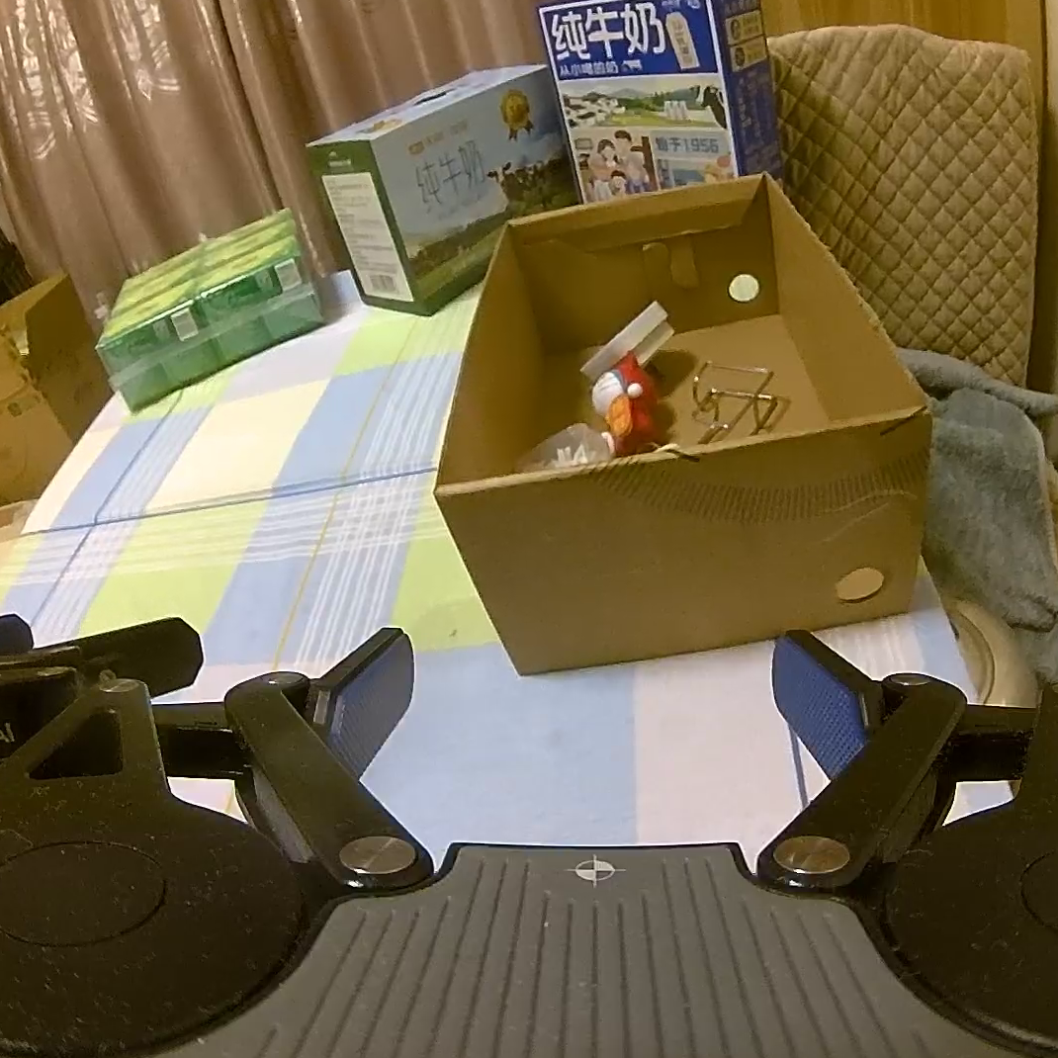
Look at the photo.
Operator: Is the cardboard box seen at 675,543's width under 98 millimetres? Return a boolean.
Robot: False
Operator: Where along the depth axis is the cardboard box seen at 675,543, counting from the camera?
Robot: 323 millimetres.
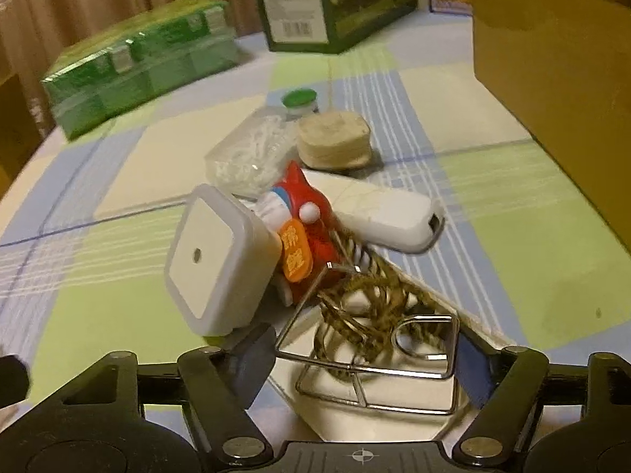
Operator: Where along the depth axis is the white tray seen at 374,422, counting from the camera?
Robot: 157 millimetres.
